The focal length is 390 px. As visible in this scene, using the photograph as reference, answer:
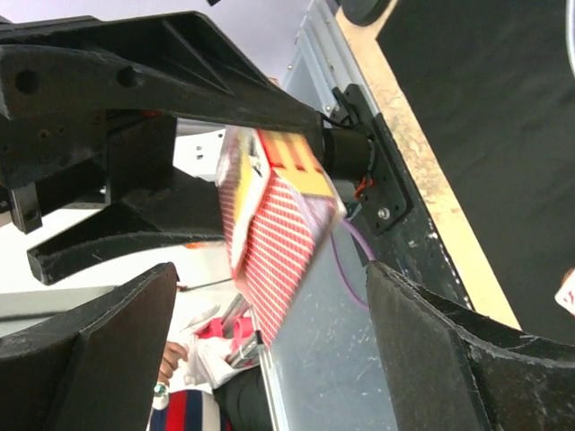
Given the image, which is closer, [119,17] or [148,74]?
[148,74]

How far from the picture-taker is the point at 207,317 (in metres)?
1.076

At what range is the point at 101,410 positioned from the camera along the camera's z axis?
82 millimetres

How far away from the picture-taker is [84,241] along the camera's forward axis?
0.181 metres

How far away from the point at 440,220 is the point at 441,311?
1.068ft

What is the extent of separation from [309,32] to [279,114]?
53.3 cm

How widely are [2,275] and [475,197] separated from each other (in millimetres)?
2646

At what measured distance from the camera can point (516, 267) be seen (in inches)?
12.85

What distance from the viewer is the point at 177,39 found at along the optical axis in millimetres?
167

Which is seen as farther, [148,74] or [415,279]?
[415,279]

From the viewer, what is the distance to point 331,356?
0.581 meters

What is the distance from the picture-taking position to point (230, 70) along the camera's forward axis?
0.182 metres

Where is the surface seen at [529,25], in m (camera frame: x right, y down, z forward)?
(0.191, -0.150, 0.314)

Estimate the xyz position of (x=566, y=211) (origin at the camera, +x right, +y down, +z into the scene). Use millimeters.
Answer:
(204, -3, 291)

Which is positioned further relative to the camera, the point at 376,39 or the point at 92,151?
the point at 376,39

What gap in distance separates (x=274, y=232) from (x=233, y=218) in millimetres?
45

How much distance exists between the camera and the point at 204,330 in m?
1.021

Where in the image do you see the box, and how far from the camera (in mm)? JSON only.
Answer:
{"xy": [279, 224], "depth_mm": 145}
